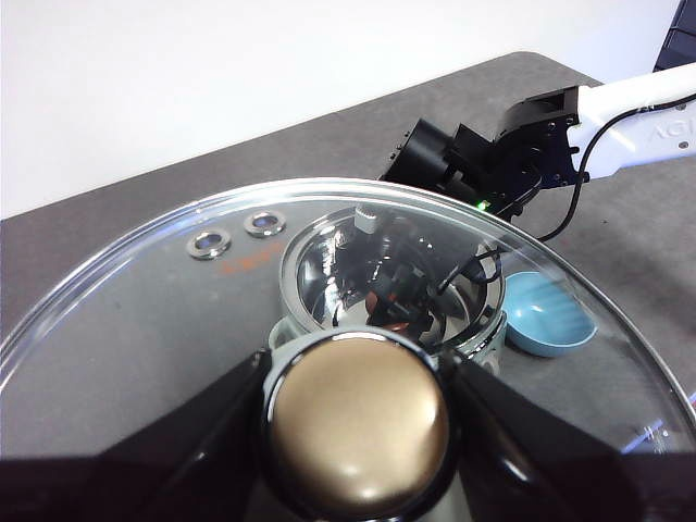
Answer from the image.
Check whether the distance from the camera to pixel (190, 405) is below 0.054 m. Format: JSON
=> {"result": false}
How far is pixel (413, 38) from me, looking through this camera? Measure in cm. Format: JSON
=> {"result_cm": 102.6}
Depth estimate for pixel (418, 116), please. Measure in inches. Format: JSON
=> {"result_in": 39.4}
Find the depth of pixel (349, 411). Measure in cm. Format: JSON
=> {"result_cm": 10.1}
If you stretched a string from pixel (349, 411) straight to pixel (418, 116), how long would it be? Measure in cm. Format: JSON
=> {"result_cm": 96.6}
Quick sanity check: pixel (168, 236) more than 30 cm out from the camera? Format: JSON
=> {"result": false}
